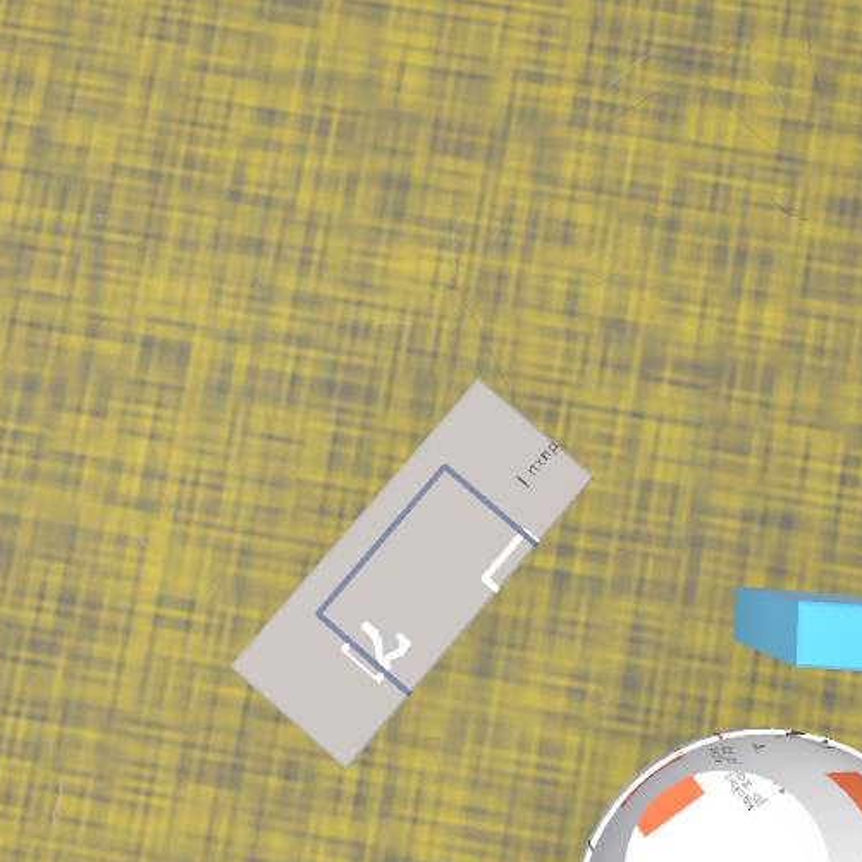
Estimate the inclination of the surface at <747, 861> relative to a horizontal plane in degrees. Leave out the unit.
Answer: 0
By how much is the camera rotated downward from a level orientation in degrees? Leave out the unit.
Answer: 85
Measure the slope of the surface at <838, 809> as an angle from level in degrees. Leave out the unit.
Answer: 59
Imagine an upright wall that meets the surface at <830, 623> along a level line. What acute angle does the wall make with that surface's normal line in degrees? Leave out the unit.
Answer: 0
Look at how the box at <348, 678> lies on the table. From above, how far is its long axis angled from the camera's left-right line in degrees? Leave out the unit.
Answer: 49
